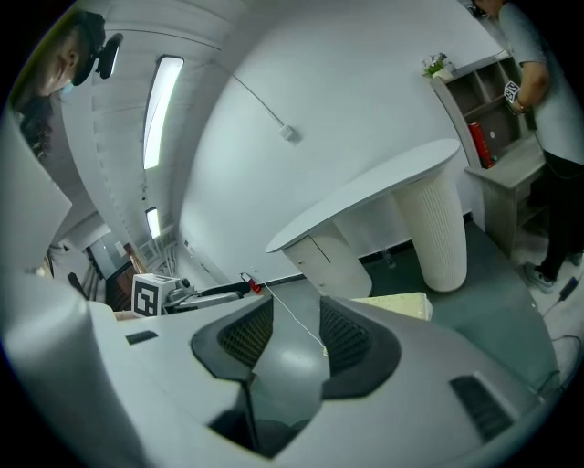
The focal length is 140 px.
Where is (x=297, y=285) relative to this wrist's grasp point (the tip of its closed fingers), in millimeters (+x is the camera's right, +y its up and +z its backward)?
(43, -650, -1609)

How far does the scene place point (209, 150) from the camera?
1352 millimetres

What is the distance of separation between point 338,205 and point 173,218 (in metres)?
3.911

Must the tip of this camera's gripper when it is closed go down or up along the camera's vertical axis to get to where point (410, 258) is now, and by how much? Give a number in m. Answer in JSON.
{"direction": "down", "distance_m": 0.163}

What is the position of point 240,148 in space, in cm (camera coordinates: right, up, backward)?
(-52.7, 81.1, -118.2)

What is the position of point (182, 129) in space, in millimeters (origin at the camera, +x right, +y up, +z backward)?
(-1559, 1430, -1345)

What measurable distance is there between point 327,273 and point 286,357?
2.760 feet

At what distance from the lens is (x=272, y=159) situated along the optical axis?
3.652ft

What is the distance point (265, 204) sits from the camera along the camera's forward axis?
1.393 meters

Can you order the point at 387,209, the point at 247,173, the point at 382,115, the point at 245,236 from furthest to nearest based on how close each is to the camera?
the point at 245,236
the point at 247,173
the point at 387,209
the point at 382,115

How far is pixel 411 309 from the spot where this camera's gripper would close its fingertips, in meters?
0.501

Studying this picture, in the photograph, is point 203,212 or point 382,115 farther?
point 203,212

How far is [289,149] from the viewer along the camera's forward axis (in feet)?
3.305

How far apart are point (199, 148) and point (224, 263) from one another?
82.51 inches

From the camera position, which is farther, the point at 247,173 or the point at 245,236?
the point at 245,236

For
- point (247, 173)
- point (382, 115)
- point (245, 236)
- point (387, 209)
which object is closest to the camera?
point (382, 115)

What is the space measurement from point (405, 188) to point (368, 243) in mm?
772

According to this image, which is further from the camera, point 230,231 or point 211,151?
point 230,231

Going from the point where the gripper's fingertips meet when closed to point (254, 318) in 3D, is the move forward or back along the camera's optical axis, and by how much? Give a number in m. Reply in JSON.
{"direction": "back", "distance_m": 0.030}

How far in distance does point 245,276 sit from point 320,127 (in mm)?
2380

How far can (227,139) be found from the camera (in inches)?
46.69

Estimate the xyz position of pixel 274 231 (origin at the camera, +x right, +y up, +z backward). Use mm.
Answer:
(-226, -3, -1538)

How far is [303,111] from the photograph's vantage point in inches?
31.87

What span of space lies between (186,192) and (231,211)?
46.05 inches

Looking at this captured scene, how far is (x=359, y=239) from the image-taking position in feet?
3.752

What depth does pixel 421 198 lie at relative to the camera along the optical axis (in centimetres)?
40.1

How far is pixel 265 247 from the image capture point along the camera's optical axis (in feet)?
5.725
